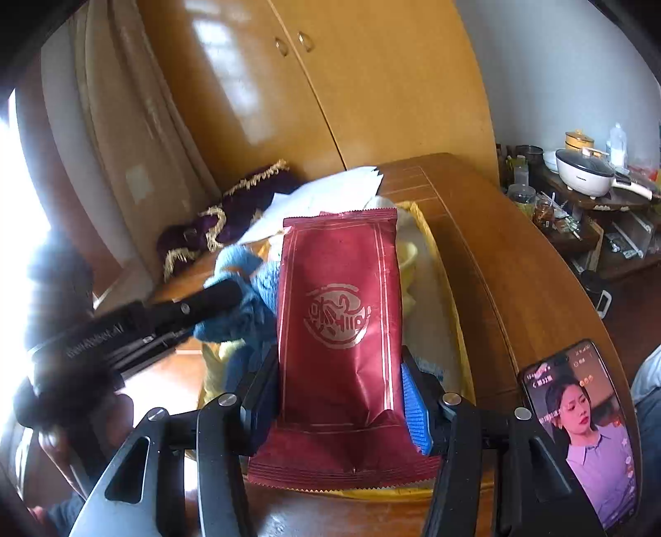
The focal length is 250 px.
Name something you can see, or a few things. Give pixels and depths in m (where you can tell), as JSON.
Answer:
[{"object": "dark red packet", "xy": [339, 314], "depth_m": 0.113}, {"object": "lit phone", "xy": [587, 430]}]

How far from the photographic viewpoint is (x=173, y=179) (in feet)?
1.79

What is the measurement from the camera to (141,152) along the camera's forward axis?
43.6cm

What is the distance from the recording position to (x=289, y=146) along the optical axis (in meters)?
0.62

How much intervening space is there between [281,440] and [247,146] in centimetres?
74.7

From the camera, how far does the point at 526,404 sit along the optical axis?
116 mm

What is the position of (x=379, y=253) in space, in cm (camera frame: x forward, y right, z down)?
(12.5, 2.1, -1.5)

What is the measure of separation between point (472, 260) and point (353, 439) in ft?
0.74

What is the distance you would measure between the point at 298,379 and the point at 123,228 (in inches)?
26.19

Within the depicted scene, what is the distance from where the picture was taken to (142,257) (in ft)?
1.65

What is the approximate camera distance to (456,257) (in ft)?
0.83

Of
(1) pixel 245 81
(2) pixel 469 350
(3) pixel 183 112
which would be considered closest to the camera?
(2) pixel 469 350

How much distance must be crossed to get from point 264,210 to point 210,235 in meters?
0.15

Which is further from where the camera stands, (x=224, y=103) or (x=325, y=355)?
(x=224, y=103)

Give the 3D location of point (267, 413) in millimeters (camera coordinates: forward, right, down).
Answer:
(81, -25, 46)

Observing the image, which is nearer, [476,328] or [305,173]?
[476,328]

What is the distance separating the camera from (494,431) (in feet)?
0.19

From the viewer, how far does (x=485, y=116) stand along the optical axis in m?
0.48
